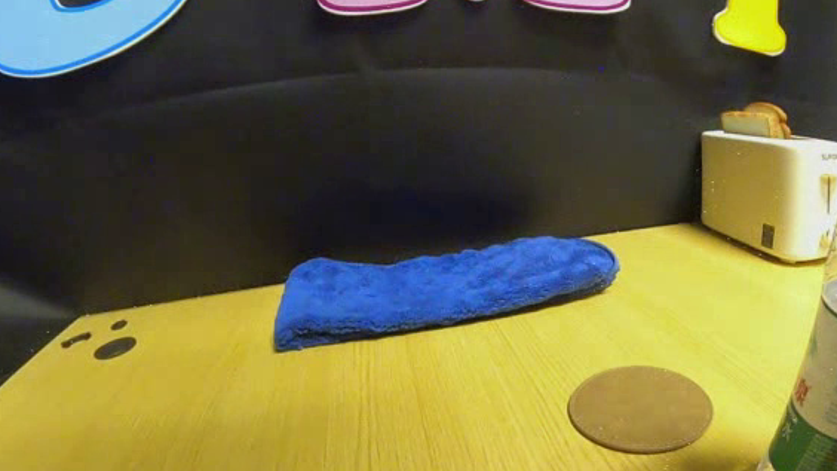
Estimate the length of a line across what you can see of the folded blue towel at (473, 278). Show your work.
Physical size ~ 35.2 cm
Edges: (280, 307), (616, 258)
Size in the image = sqrt((616 - 280)**2 + (307 - 258)**2) = 340 px
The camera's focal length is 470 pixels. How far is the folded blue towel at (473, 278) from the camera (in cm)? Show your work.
Distance from the camera = focal length * physical size / size in the image = 470 * 35.2 / 340 = 48.7 cm
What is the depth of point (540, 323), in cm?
41.8
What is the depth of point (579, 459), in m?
0.242
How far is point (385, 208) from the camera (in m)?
0.546
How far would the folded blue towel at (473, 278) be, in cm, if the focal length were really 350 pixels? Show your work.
Distance from the camera = focal length * physical size / size in the image = 350 * 35.2 / 340 = 36.2 cm
